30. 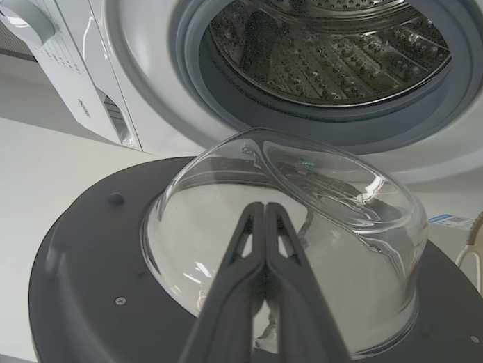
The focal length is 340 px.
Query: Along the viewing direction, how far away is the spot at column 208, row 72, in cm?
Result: 41.7 cm
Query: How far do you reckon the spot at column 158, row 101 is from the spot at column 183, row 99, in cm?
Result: 3.8 cm
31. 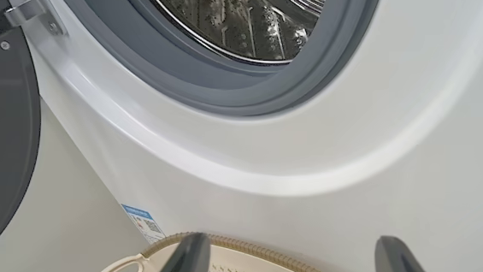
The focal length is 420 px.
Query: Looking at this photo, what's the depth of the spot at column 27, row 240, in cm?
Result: 86.8 cm
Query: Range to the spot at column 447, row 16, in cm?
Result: 22.4 cm
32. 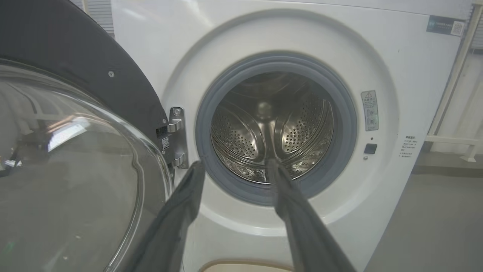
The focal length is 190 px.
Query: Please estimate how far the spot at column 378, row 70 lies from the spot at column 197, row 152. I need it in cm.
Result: 35.8 cm
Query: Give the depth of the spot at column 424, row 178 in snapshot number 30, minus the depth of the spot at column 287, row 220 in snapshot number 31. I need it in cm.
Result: 7.7 cm
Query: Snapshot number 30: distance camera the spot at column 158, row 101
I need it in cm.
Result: 46.6 cm
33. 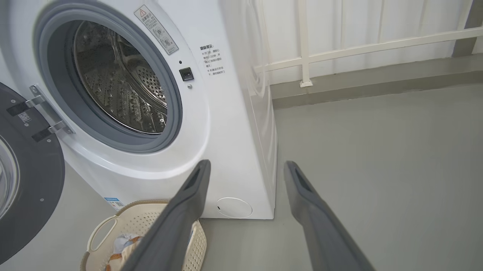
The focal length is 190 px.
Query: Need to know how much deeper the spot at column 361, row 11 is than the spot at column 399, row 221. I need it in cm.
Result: 40.2 cm
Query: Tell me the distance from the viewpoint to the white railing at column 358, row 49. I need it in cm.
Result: 93.5 cm
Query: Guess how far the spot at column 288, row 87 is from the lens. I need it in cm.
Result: 110.0 cm
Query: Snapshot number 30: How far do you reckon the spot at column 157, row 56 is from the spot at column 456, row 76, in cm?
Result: 31.0 cm
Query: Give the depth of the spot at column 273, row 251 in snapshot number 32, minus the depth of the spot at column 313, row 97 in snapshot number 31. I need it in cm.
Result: 12.6 cm
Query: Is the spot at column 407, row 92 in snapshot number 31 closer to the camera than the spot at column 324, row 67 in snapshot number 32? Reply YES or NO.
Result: YES
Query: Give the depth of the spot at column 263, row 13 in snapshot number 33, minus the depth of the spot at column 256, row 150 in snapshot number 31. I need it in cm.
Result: 51.9 cm
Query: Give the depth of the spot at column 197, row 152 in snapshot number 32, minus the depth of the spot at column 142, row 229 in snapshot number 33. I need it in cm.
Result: -20.9 cm
